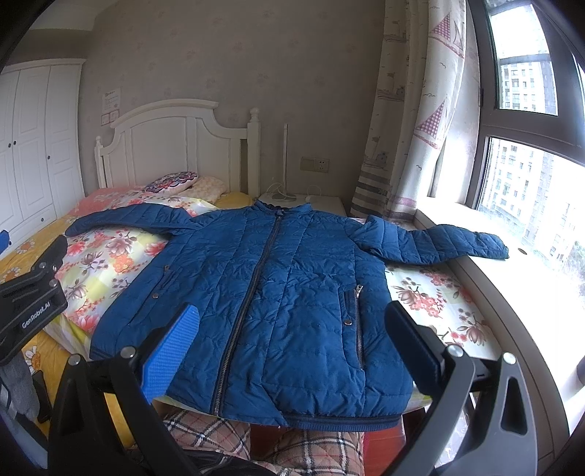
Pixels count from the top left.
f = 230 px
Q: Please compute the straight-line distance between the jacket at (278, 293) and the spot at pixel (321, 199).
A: 3.5 feet
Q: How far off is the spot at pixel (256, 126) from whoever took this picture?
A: 4.1 feet
